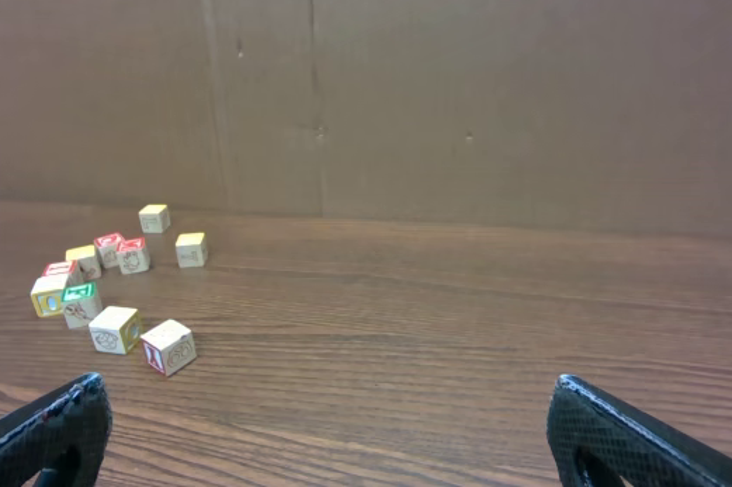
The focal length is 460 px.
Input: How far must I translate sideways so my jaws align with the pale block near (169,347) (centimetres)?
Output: left by 12.6 cm
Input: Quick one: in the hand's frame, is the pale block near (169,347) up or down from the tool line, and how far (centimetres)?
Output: down by 16.3 cm
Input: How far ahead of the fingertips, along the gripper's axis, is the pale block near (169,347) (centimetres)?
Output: about 21.9 cm
